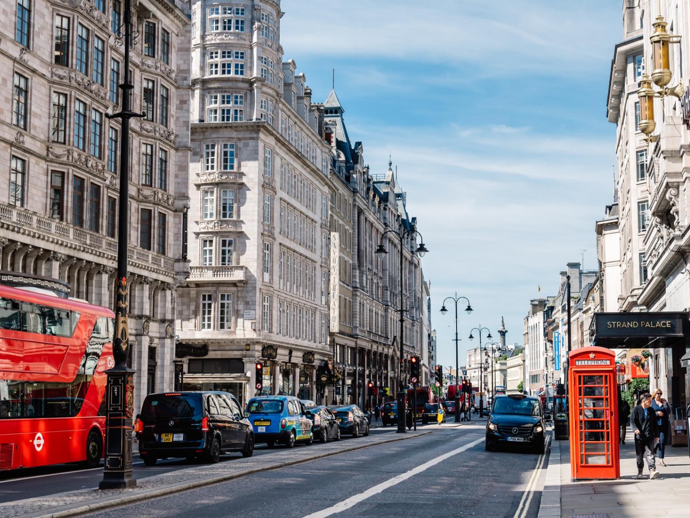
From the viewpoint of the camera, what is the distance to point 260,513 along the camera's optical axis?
13540mm

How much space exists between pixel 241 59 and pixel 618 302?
29.9 metres

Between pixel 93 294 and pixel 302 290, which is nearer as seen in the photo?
pixel 93 294

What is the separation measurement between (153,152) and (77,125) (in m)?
6.96

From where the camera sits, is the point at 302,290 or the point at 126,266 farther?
the point at 302,290

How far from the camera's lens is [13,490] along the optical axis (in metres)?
17.8

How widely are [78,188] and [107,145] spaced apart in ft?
11.2

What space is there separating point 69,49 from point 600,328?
24.2 m

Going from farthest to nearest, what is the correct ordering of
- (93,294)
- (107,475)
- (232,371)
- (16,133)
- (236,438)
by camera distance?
(232,371)
(93,294)
(16,133)
(236,438)
(107,475)

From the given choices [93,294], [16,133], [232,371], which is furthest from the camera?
[232,371]

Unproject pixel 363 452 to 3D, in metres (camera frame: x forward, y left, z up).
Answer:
(28.87, -0.54, -5.68)

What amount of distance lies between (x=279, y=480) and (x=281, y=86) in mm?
51556

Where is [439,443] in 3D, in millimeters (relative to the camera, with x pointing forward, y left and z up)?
(35868, -3470, -6757)

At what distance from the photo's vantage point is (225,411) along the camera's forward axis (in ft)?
86.0

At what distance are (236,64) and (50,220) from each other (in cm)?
2890

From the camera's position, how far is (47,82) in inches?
1511

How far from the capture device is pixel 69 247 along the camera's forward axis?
39.1 meters

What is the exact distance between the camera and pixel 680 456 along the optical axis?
82.9ft

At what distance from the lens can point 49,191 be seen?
38.4m

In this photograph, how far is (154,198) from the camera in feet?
155

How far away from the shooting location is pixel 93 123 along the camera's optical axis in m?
42.0

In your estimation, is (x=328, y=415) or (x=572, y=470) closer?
(x=572, y=470)

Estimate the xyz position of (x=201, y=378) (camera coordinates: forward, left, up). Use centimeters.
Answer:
(6199, 893, -748)
